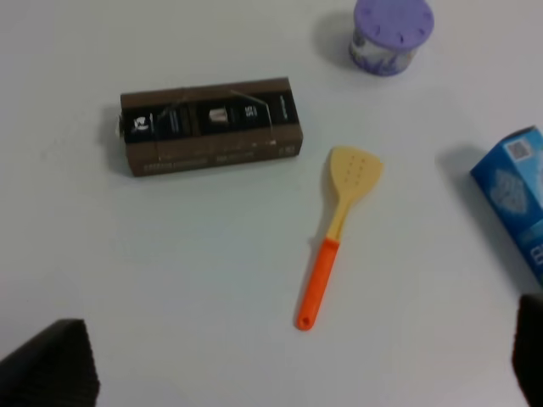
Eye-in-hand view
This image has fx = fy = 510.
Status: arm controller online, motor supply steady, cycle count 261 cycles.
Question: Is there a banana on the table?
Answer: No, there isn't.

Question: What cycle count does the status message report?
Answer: The status message reports 261 cycles.

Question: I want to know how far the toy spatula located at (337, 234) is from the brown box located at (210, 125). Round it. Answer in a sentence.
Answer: The brown box located at (210, 125) lies at a distance from the toy spatula located at (337, 234) of about 14 cm.

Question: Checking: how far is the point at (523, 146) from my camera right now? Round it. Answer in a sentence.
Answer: The point at (523, 146) lies at roughly 44 cm from the camera.

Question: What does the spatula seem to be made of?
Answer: It seems to be made of plastic.

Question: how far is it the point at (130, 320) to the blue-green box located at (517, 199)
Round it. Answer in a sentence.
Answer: Taking depth into account, the point at (130, 320) and the blue-green box located at (517, 199) are 34 cm apart.

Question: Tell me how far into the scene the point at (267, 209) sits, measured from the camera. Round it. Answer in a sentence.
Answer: Seen from the camera, the point at (267, 209) lies at a depth of 46 cm.

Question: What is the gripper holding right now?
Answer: The gripper isn't holding anything.

